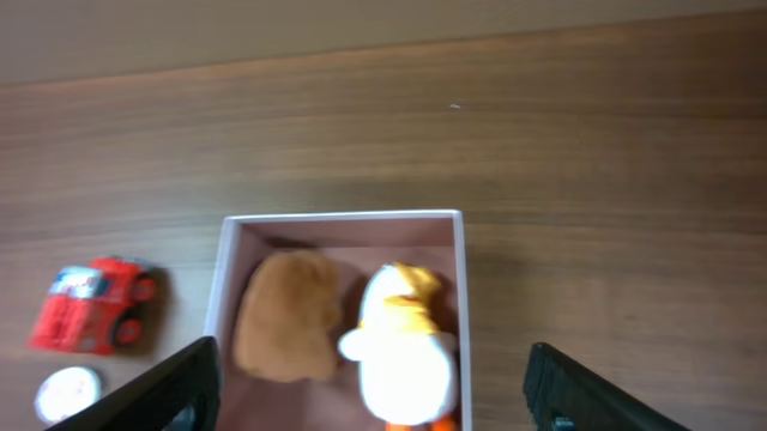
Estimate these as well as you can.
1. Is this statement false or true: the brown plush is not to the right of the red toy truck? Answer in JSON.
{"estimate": "false"}
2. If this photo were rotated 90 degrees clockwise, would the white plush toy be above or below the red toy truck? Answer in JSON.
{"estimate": "below"}
